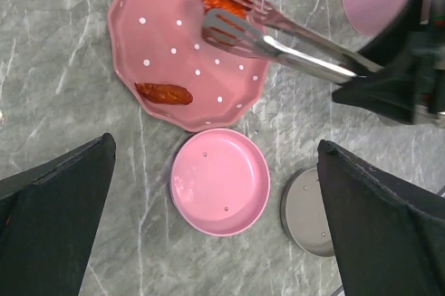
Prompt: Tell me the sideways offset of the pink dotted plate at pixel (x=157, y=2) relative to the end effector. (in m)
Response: That's 0.074 m left.

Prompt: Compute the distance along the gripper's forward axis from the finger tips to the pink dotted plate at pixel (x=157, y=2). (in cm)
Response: Close to 24.1 cm.

